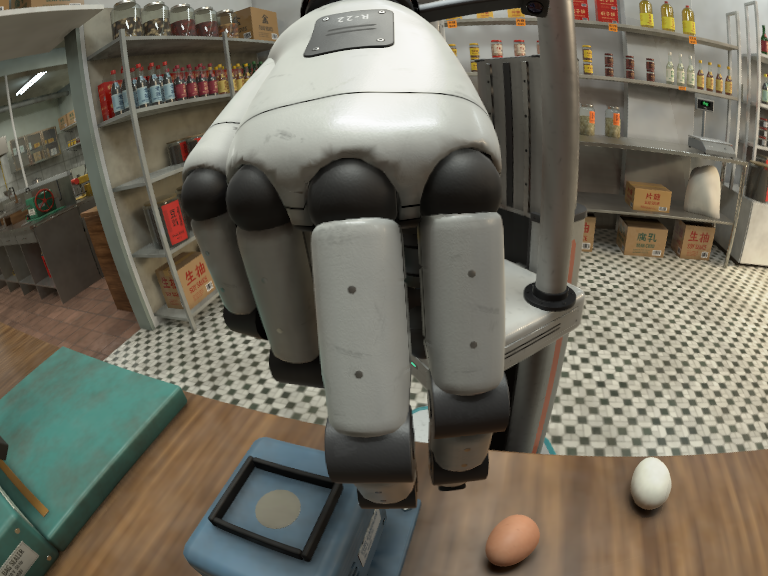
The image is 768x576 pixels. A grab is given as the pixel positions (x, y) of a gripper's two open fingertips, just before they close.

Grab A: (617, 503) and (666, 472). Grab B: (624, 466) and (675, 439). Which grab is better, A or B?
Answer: A

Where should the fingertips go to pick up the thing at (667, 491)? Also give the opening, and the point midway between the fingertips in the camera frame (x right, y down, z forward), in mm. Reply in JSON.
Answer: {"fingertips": [[612, 501], [672, 475]], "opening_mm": 85, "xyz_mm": [270, 208, 306]}

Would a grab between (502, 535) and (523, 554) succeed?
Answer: No

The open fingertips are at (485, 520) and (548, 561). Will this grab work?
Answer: Yes

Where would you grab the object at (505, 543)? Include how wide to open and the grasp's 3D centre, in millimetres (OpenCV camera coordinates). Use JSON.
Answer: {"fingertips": [[485, 521], [540, 568]], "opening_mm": 73, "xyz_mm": [118, 235, 291]}

